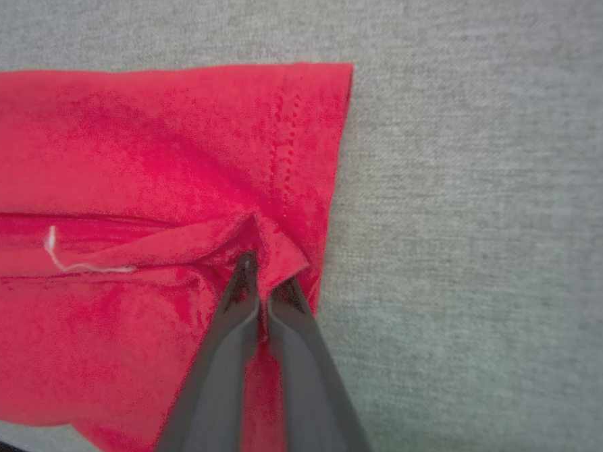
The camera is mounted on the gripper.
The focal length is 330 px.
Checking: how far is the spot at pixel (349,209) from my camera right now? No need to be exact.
101 mm.
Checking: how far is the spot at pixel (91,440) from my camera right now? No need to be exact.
115 mm.
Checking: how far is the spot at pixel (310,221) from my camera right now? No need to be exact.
99 mm.
